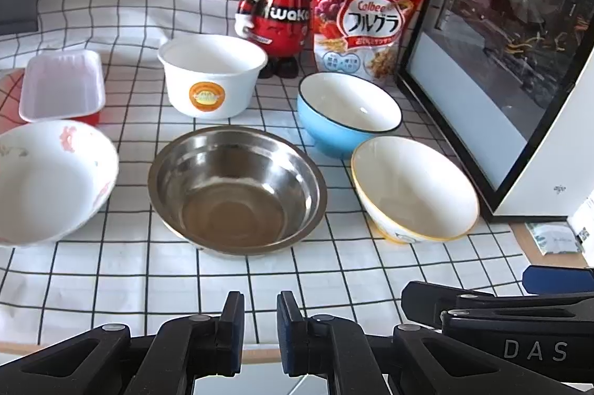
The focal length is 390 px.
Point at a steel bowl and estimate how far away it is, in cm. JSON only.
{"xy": [234, 189], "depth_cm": 43.8}
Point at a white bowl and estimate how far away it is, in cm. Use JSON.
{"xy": [30, 187], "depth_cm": 39.4}
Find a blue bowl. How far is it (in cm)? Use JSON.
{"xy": [341, 109], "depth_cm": 52.7}
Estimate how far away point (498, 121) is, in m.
0.448
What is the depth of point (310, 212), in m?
0.374
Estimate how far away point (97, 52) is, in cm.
55.7
